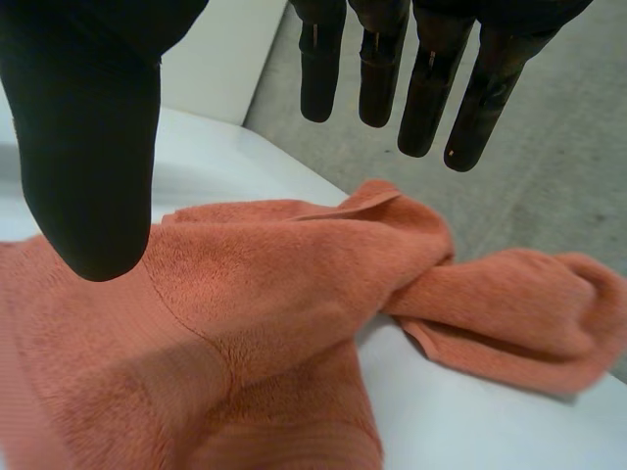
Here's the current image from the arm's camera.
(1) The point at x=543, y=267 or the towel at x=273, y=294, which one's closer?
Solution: the towel at x=273, y=294
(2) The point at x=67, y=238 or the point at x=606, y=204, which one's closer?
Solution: the point at x=67, y=238
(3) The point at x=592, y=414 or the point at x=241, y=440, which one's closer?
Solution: the point at x=241, y=440
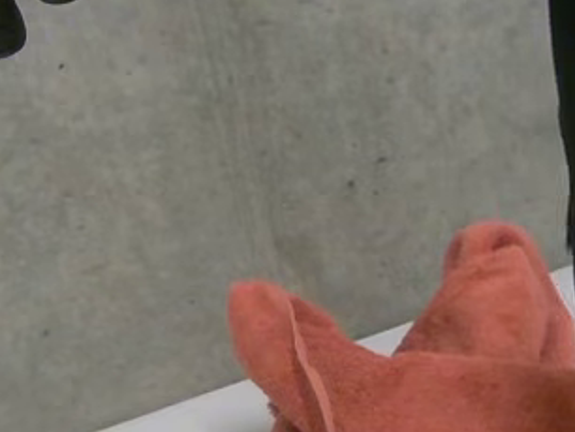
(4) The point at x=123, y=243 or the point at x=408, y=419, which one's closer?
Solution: the point at x=408, y=419
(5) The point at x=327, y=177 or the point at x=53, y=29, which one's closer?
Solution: the point at x=53, y=29
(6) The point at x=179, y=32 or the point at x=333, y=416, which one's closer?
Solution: the point at x=333, y=416
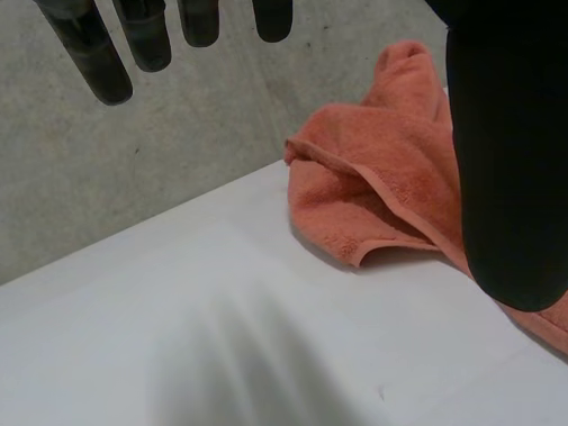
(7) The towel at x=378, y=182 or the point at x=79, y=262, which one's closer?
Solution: the towel at x=378, y=182
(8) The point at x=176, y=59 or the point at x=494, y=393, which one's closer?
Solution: the point at x=494, y=393
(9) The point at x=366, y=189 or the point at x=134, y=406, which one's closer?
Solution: the point at x=134, y=406
